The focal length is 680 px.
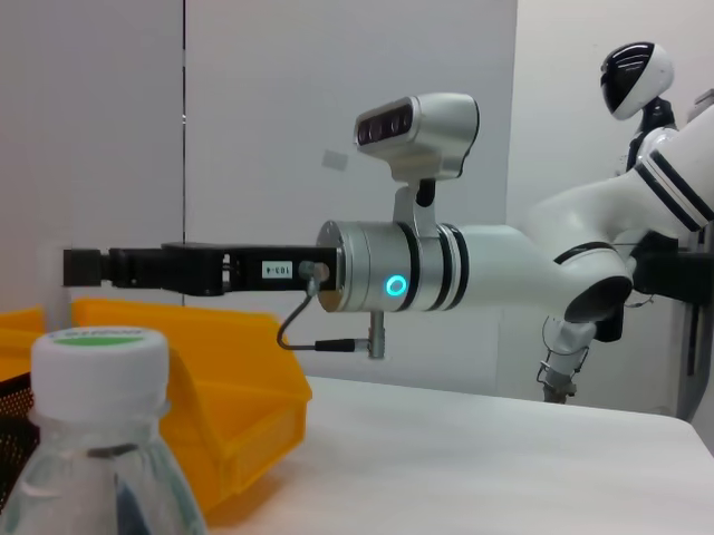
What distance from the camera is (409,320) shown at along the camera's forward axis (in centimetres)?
79.8

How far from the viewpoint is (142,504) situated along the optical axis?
16.4 cm

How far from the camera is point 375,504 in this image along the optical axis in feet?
1.564

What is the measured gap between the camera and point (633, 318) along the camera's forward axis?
92.43 inches

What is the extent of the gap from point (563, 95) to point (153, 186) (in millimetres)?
1969

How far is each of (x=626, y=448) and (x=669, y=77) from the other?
148.5cm

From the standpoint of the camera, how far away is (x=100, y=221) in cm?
69.1

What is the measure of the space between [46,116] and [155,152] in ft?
0.573

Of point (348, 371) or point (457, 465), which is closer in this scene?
point (457, 465)

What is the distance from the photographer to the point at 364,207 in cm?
79.8

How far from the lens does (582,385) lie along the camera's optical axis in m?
2.410

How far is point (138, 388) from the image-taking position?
0.533ft

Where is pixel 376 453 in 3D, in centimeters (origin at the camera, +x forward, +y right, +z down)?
(57.2, 2.3, 15.3)

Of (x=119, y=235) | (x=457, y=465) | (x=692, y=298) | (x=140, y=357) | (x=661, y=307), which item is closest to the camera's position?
(x=140, y=357)

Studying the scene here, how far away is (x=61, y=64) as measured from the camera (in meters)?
0.624

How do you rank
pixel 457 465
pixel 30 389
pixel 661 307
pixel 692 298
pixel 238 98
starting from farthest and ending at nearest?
pixel 661 307
pixel 692 298
pixel 238 98
pixel 457 465
pixel 30 389

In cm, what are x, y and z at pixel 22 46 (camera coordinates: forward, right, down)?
(57.8, -27.5, -19.0)

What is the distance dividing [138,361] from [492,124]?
65.9 centimetres

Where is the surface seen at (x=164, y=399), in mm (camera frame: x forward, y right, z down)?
(173, -47, 33)

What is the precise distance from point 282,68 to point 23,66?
30.3 cm

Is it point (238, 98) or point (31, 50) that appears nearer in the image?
point (31, 50)

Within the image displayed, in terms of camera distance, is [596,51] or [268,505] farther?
[596,51]

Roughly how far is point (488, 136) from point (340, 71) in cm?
18.5
